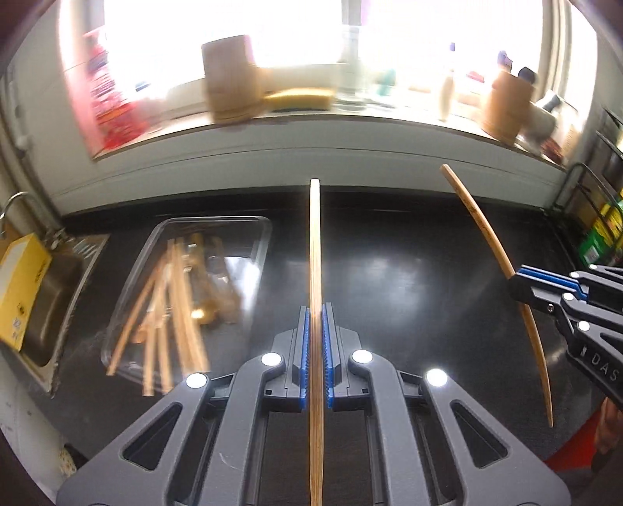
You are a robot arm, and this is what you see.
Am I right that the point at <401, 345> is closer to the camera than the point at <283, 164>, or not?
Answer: Yes
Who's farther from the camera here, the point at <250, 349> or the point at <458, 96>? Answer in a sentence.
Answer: Between the point at <250, 349> and the point at <458, 96>, the object deeper in the scene is the point at <458, 96>.
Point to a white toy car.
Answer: I can't tell, because I don't see any white toy car.
